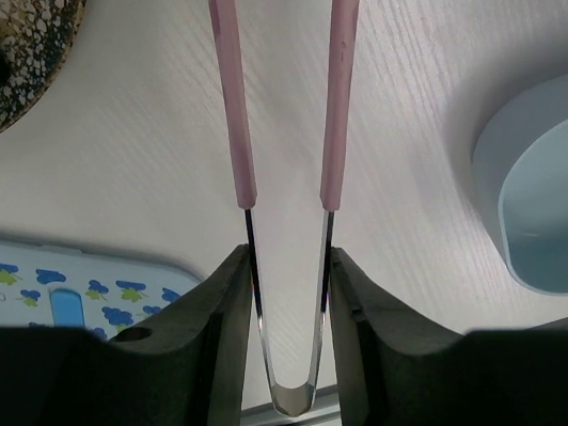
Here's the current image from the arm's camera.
(1) What's the spatial distance between the surface at (446, 3) and the surface at (493, 395)? Reply in plain English.
Solution: That's roughly 0.175 metres.
(2) So how far is the surface at (454, 320) from the surface at (530, 13)? Reply in plain English.
Solution: Around 0.190 metres.
(3) Tell me the distance between the camera and the surface at (96, 193). Reply in plain English.
Solution: Looks like 0.225 metres.
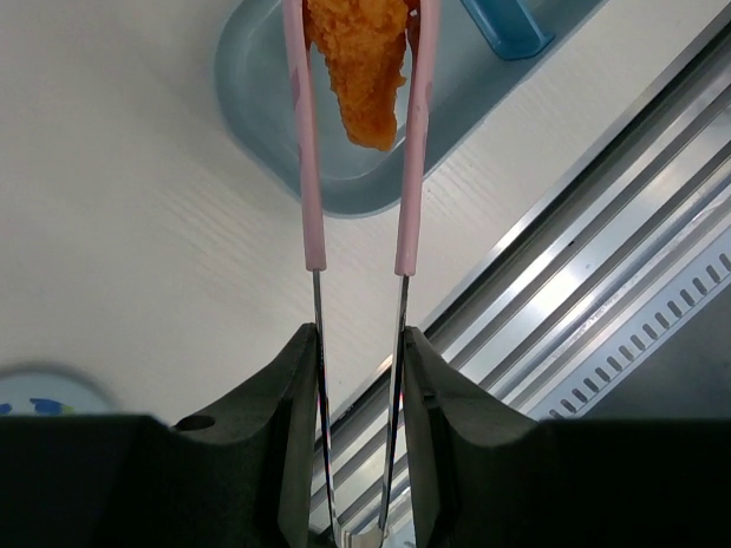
(4) What's the spatial distance between the surface at (562, 336) and the surface at (443, 313)? Reply in plain English.
Solution: That's roughly 0.087 metres.
(5) So how far is the surface at (301, 328) from the surface at (654, 286)? Reply in plain English.
Solution: Around 0.270 metres.
(6) Tell me the distance between the camera and the surface at (348, 345). Reply in plain English.
Solution: Looks like 0.281 metres.
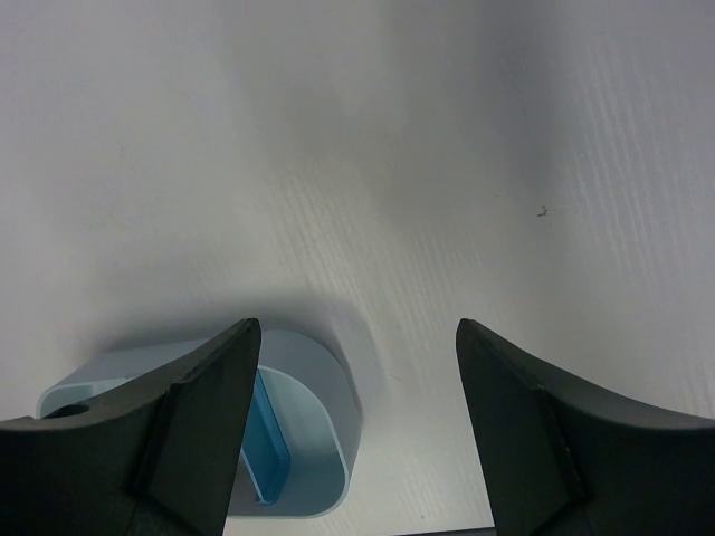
(7) What's the spatial distance between the surface at (422, 121) and the surface at (22, 228)? Reply in plain English.
Solution: That's roughly 0.242 metres.
(8) So how far is the surface at (331, 505) from the surface at (123, 350)? Reply in plain English.
Solution: Around 0.161 metres.
(9) Tell me the distance between the camera and the surface at (123, 350). Reply in plain English.
Solution: Looks like 0.277 metres.
